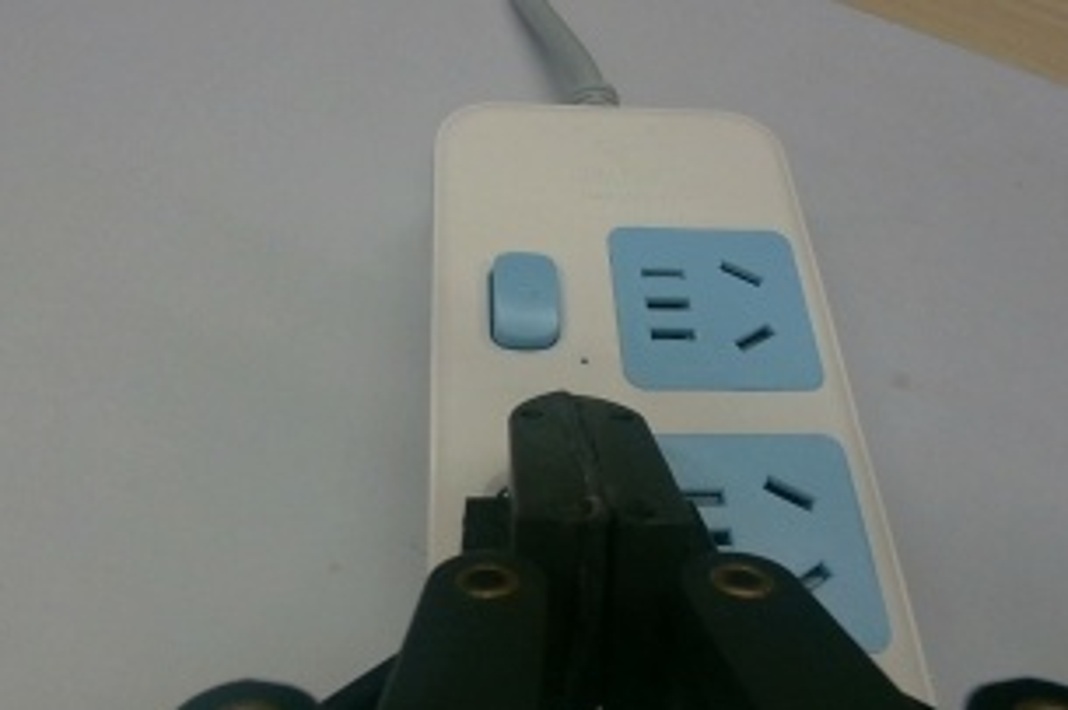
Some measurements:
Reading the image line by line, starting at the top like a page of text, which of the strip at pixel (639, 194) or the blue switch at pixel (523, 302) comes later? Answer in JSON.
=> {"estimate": "the blue switch"}
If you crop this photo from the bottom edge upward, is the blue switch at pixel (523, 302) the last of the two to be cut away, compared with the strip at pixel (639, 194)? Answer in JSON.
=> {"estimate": "no"}
